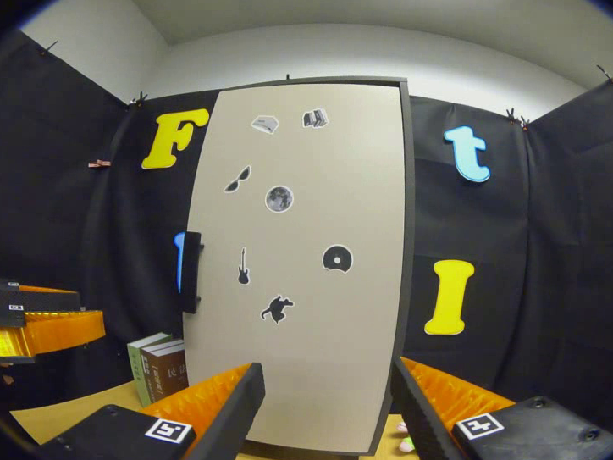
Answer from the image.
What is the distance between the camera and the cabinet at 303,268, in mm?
412 mm
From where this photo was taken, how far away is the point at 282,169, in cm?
44.9 cm
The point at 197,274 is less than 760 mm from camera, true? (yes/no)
yes
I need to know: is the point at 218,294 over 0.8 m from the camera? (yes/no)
no
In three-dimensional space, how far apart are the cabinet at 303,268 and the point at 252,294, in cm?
9.8 cm
